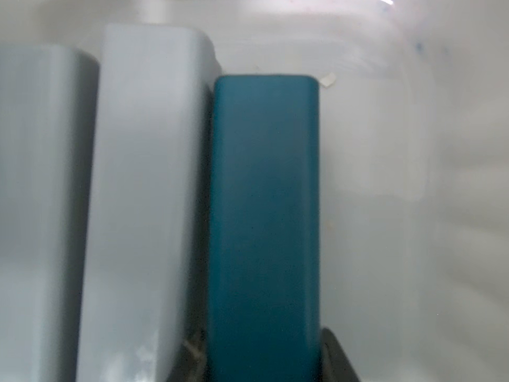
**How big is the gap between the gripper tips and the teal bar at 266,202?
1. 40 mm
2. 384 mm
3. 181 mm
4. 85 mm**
1

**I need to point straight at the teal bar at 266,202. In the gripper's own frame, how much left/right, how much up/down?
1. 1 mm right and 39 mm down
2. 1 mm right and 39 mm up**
2

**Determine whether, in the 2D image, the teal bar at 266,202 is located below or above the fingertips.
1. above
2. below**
1

